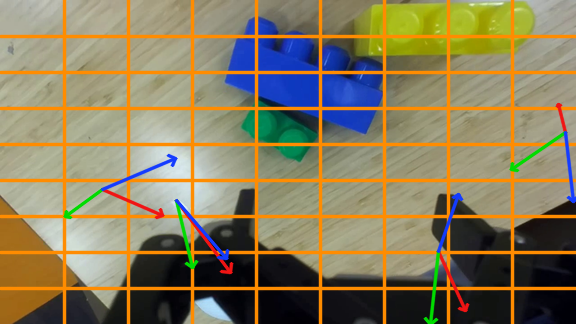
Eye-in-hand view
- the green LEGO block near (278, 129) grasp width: 1.2 inches
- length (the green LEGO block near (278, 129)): 2.3 inches
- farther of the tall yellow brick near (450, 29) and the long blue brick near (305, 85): the long blue brick
